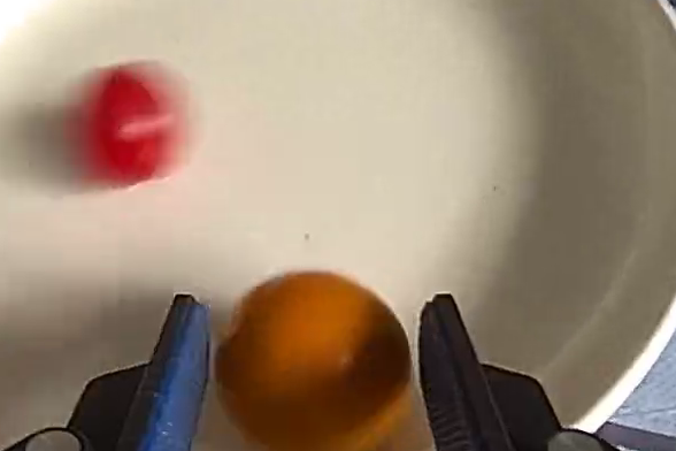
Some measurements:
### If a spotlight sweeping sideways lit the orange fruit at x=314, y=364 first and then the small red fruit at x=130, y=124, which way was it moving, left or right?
Left

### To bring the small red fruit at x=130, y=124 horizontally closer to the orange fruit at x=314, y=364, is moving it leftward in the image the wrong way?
Yes

